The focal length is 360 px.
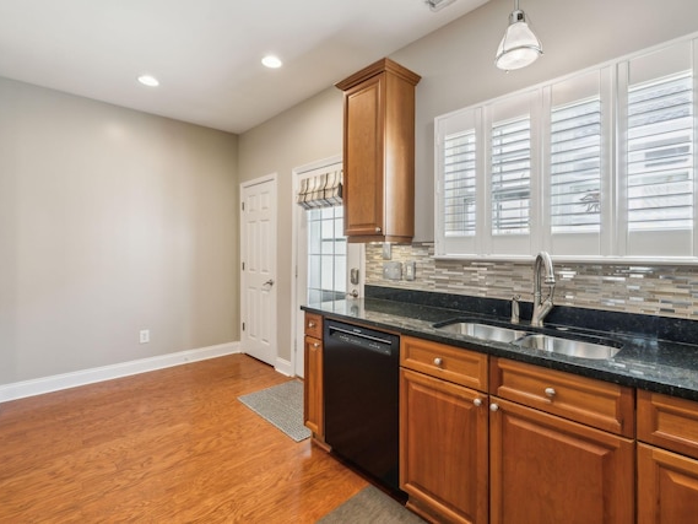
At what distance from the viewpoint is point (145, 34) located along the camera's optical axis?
8.13 ft

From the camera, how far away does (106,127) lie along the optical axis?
3.60m

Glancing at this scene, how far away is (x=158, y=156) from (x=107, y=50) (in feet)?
4.46

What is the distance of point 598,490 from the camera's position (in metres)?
1.19

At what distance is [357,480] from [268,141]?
3407 mm

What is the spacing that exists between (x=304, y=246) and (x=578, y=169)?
244cm

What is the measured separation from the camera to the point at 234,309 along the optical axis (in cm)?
457

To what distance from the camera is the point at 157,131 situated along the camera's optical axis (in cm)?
393

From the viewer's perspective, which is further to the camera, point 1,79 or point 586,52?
point 1,79

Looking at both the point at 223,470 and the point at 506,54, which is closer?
the point at 506,54

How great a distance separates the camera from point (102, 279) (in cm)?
361

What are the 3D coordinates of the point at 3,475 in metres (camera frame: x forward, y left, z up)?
(2.10, 2.01, -1.24)

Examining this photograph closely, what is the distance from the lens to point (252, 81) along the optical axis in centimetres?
314

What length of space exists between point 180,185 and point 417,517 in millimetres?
3875

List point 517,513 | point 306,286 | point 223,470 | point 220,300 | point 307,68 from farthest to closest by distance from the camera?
1. point 220,300
2. point 306,286
3. point 307,68
4. point 223,470
5. point 517,513

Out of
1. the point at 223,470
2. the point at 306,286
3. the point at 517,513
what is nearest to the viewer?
the point at 517,513

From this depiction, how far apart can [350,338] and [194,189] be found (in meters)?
3.09

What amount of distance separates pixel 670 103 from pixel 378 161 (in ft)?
4.59

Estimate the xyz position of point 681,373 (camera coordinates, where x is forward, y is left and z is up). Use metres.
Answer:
(1.13, -1.04, -0.35)

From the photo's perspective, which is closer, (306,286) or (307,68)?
(307,68)

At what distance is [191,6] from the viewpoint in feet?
7.18

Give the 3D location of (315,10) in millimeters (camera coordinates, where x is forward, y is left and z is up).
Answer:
(2226, 204, 1545)

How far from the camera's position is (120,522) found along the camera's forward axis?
1.75 meters
